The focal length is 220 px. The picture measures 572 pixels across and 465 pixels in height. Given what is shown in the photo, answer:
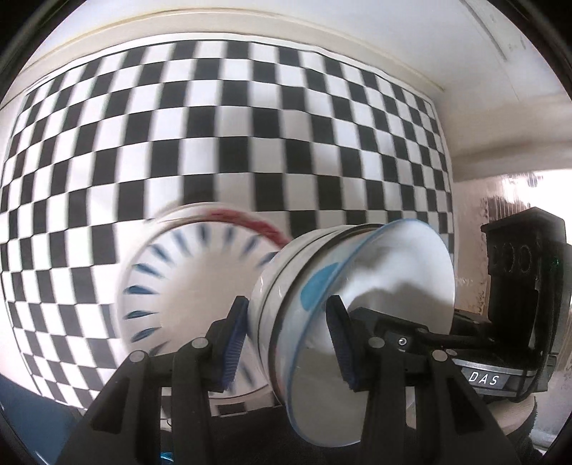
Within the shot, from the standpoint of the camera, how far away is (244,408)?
222mm

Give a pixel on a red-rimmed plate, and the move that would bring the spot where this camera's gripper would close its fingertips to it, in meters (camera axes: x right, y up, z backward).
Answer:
(264, 223), offset (-0.023, 0.054, -0.094)

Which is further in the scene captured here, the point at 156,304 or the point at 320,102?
the point at 320,102

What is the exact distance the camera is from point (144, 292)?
0.604ft

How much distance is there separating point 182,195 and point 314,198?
0.468 ft

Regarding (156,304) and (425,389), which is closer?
(425,389)

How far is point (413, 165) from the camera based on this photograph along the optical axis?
31.1 centimetres

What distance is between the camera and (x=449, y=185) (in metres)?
0.360

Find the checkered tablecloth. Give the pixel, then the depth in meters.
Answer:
(250,125), 0.217 meters

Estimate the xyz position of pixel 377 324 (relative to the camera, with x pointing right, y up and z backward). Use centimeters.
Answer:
(5.5, -5.0, -12.0)

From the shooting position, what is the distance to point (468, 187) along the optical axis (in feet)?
1.328

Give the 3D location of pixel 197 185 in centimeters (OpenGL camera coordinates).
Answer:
(-8.9, 5.8, -20.3)

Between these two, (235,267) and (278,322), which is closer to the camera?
(278,322)

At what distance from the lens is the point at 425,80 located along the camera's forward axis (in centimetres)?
30.2

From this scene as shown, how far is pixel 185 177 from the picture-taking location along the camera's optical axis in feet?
0.648

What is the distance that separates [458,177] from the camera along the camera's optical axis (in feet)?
1.378

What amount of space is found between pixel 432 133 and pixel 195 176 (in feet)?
1.449

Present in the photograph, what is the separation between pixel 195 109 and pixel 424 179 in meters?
0.366

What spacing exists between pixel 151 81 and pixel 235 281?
26.1cm
